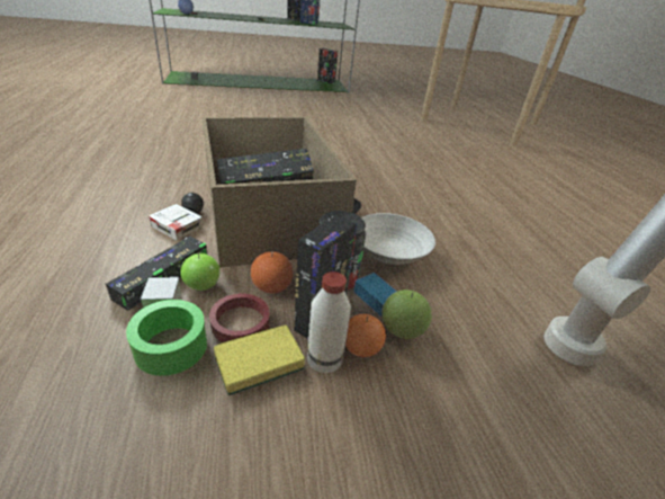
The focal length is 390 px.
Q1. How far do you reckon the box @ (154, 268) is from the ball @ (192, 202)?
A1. 0.239 m.

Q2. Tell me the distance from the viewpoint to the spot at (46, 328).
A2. 0.582 m.

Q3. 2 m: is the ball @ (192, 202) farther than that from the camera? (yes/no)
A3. No.

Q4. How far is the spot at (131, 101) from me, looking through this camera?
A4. 1.536 m.

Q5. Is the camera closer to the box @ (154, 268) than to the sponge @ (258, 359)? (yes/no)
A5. No.

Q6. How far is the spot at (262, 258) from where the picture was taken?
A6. 0.666 m.

